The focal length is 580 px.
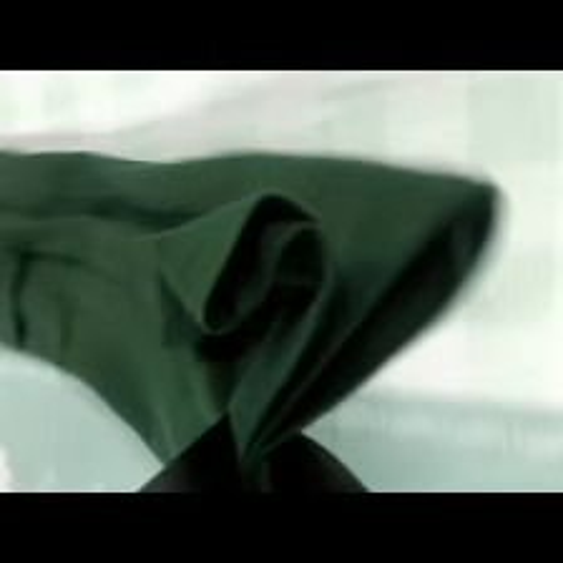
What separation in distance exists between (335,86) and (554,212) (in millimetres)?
127

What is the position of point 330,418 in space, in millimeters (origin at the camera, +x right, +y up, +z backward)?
(53, -65, -352)

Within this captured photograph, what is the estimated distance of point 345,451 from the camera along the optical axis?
34.9 centimetres

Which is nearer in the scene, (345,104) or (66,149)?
(345,104)

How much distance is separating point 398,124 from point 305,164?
0.056 m

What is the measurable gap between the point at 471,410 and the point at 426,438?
31 mm

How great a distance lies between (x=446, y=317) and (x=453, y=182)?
0.228ft

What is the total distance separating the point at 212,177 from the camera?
1.171 feet

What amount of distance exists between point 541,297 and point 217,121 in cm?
21.0

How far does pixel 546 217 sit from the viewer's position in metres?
0.266

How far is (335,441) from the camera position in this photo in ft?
1.154

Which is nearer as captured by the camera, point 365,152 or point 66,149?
point 365,152

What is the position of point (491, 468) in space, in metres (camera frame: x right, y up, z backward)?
(0.129, -0.082, -0.302)

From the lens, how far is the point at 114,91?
1.311 ft

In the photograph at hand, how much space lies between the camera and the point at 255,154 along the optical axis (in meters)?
0.347

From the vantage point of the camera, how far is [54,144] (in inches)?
17.36

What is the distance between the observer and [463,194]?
0.285 meters

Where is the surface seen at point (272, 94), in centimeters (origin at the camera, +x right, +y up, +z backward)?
(1.6, 12.6, -33.1)

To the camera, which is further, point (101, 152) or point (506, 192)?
point (101, 152)

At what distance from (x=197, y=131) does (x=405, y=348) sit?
0.612 feet

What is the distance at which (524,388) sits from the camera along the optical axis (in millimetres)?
287
